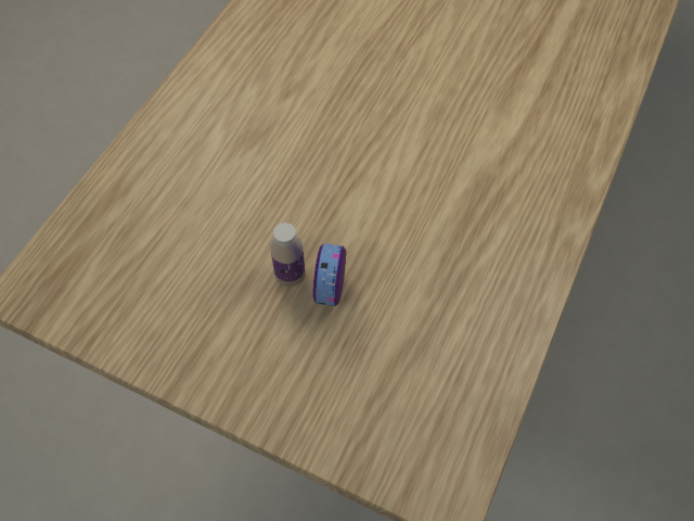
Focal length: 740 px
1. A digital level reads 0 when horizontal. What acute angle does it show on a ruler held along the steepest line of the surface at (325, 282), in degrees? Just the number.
45
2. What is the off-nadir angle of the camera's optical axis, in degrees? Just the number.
31
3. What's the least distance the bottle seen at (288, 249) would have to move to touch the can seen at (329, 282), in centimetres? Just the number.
2
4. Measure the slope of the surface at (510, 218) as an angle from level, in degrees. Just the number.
0
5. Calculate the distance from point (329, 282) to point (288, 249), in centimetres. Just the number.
7
